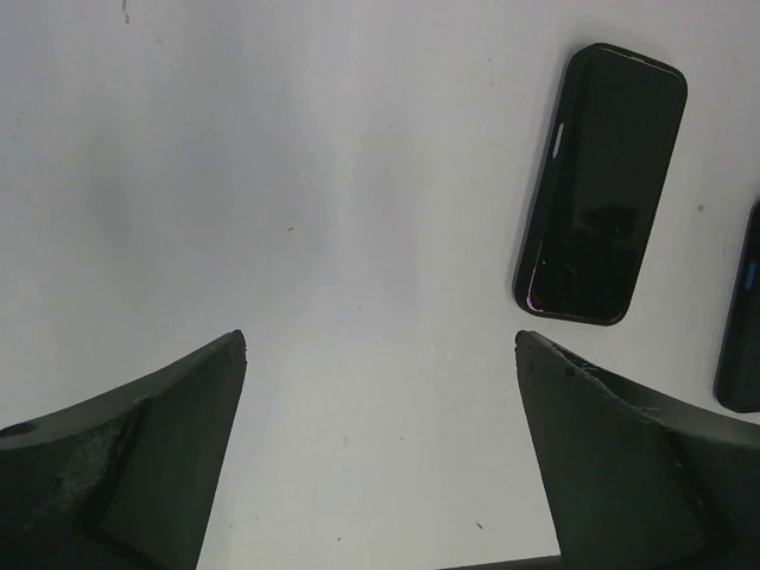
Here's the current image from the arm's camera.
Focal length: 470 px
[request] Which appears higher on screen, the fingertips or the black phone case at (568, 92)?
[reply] The black phone case at (568, 92).
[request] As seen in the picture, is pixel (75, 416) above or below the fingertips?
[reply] Below.
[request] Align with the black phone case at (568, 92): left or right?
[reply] right
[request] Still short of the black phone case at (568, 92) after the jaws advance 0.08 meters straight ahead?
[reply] Yes.
